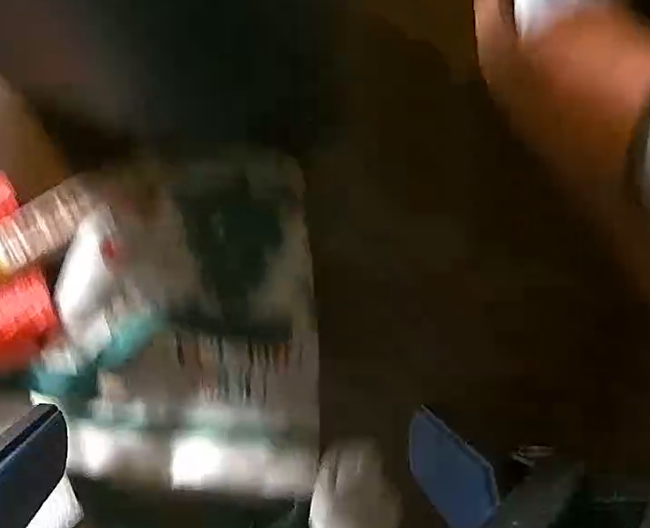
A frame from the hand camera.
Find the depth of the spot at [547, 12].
37.5cm
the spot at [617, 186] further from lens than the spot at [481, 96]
nope
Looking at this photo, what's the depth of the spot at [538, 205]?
39.3cm
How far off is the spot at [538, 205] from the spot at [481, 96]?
7.9cm
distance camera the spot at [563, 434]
34.5cm
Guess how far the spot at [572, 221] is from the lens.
39.1cm
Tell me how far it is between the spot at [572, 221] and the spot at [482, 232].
5.9cm
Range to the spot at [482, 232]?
38.4cm
